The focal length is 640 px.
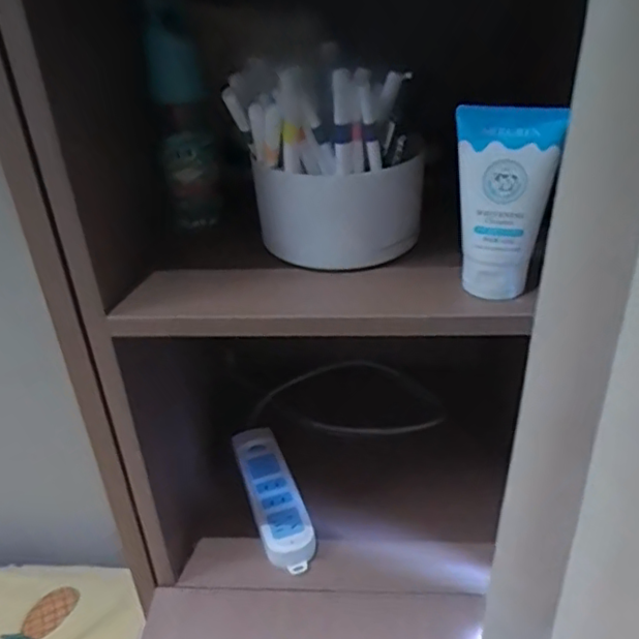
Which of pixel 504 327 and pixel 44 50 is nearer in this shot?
pixel 44 50

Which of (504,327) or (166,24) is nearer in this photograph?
(504,327)

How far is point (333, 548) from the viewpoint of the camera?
26.77 inches

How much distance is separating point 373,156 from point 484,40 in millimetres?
113

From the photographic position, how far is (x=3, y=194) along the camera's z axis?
2.024ft

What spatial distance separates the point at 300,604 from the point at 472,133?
0.46m

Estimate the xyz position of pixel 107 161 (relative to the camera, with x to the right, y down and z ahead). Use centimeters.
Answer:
(-21.7, -16.1, 65.2)

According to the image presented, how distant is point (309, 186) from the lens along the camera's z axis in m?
0.50

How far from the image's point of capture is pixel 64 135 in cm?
56.9

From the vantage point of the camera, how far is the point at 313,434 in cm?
80.8

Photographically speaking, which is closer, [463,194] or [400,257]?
[463,194]

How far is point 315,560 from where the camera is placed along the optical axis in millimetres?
667

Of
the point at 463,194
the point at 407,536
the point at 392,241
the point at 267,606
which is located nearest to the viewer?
the point at 463,194

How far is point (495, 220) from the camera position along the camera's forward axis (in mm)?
461

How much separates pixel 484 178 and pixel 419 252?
0.11 metres

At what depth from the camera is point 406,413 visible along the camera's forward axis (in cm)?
97.2

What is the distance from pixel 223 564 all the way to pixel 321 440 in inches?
7.94

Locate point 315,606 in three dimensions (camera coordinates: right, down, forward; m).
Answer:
(-0.004, 0.280, 0.624)

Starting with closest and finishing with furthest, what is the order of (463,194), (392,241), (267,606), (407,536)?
(463,194) → (392,241) → (267,606) → (407,536)

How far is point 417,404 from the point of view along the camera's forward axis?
0.97m

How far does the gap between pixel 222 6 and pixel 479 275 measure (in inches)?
13.19

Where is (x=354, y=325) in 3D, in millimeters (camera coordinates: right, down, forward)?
(27, 4, 489)

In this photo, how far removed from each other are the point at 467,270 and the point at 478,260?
14 mm
